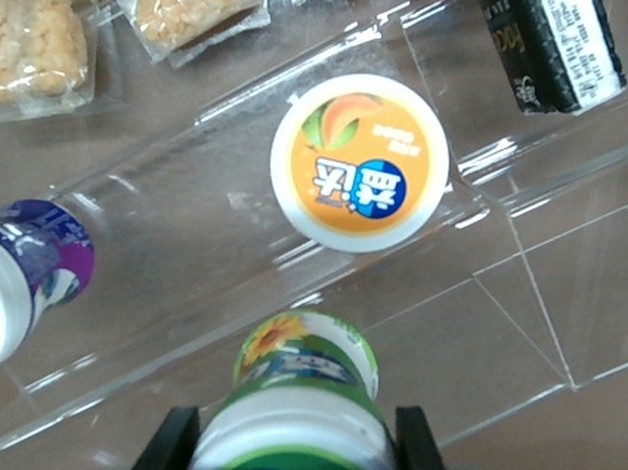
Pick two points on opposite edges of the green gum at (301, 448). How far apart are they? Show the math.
Physical size ≈ 4.4 cm
Edge pixels: (197, 448), (392, 448)
Size in the image = 392 − 197 = 195 px
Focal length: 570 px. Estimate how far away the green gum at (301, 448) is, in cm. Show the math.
Depth = focal length × physical size / size in the image = 570 × 4.4 / 195 = 12.9 cm
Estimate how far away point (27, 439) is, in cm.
22.0
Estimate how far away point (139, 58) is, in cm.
32.5
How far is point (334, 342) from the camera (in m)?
0.182
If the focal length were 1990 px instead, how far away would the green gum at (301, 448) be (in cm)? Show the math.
Depth = focal length × physical size / size in the image = 1990 × 4.4 / 195 = 44.9 cm
